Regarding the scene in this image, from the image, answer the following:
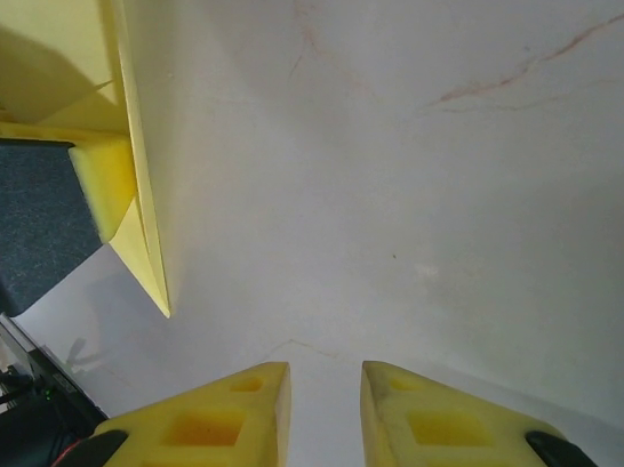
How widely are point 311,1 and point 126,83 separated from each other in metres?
0.093

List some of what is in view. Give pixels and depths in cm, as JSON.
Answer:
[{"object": "plane", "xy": [128, 121], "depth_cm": 16.9}]

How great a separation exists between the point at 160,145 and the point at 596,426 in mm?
155

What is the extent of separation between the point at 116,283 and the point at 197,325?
0.081 metres

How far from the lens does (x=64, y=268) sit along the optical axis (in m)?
0.146

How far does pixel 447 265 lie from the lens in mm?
96

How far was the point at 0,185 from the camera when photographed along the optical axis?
0.123 meters

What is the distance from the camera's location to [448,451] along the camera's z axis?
0.197 ft

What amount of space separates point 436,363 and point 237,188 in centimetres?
7.8

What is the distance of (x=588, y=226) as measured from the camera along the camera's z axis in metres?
0.075

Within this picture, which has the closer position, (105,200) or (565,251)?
(565,251)

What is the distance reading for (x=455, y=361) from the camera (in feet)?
0.335

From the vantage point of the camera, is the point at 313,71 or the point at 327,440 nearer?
the point at 313,71

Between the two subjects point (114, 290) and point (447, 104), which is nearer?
point (447, 104)

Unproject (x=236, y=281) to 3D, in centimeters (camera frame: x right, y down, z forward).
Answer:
(-2.6, 1.7, 15.8)

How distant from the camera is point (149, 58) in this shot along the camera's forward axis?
0.156 meters

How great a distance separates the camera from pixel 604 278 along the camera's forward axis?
0.075m

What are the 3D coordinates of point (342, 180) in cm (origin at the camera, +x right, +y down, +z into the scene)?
(0.7, -1.3, 11.0)
